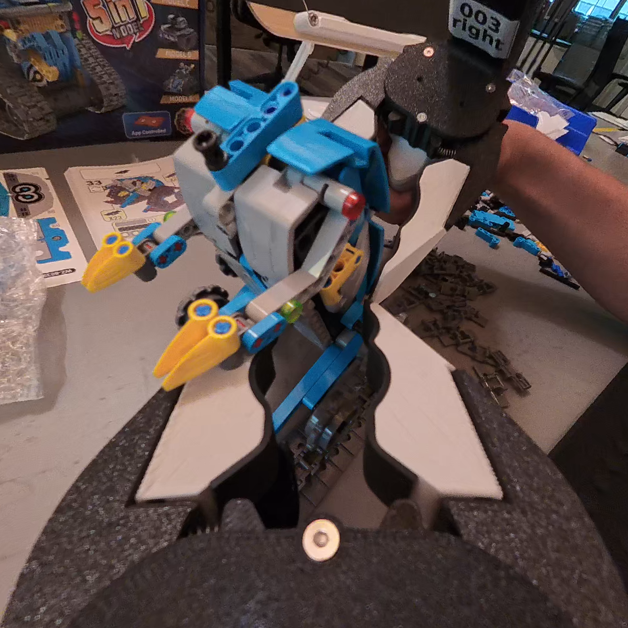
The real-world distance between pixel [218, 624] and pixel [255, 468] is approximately 28mm.
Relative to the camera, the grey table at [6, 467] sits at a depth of 156mm.
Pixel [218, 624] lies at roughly 41mm from the camera.
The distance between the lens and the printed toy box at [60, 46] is 305mm.
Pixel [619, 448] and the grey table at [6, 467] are 361mm apart.
